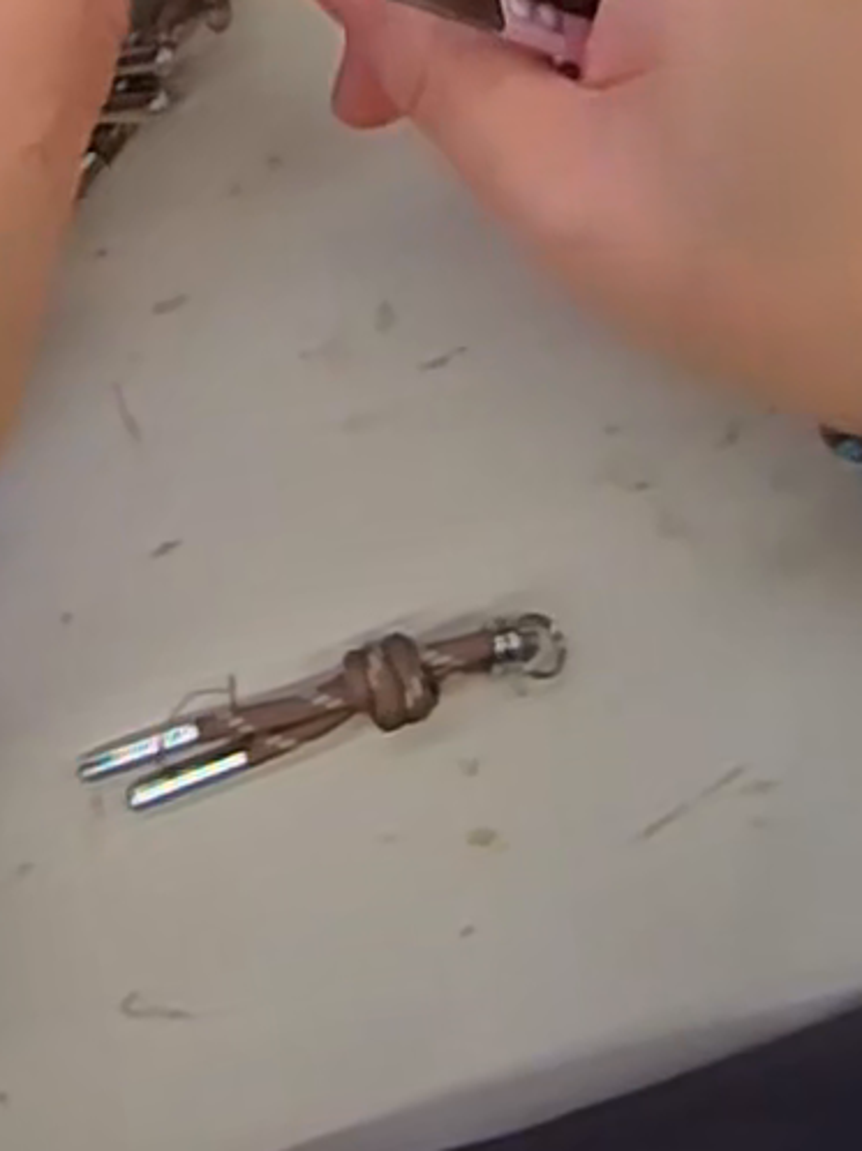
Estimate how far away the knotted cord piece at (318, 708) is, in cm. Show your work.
Opposite edges: (83, 780), (551, 620)
Real size: about 9.3 cm
Size in the image = sqrt((551 - 83)^2 + (780 - 620)^2) = 495 px
Focal length: about 1570 px
Distance = focal length * real size / size in the image = 1570 * 9.3 / 495 = 29.5 cm
